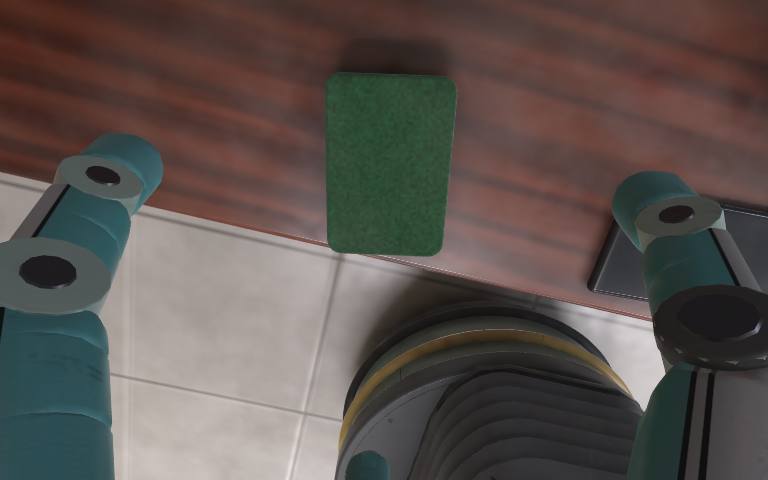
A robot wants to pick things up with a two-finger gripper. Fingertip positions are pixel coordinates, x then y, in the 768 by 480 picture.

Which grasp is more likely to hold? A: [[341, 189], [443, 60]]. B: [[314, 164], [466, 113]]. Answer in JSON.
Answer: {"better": "B", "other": "finger_hits_object"}

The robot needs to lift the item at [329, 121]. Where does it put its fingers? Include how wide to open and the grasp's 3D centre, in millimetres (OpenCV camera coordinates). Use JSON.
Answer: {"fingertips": [[313, 162], [463, 165]], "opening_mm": 86, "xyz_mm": [2, -44, 234]}

